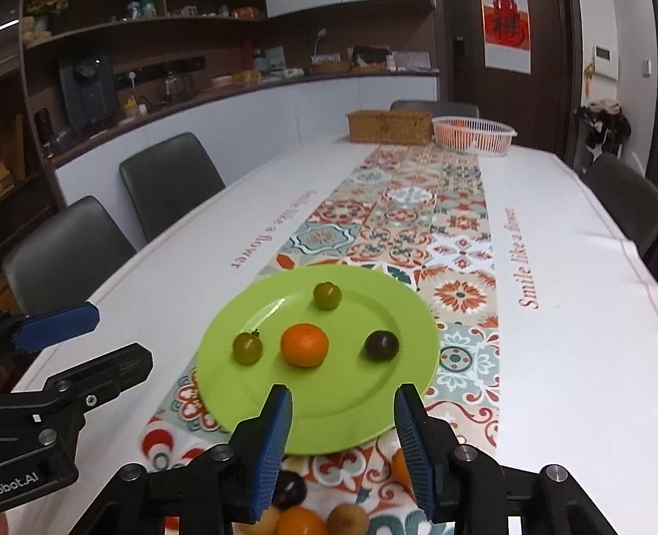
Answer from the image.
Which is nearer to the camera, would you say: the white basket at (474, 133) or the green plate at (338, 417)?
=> the green plate
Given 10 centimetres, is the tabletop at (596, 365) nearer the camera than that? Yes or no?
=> no
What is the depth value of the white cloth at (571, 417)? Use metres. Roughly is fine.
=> 0.19 metres
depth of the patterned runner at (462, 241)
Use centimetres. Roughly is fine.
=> 42 centimetres
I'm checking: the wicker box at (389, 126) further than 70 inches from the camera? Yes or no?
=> no
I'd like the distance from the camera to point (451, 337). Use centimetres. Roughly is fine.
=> 28 centimetres
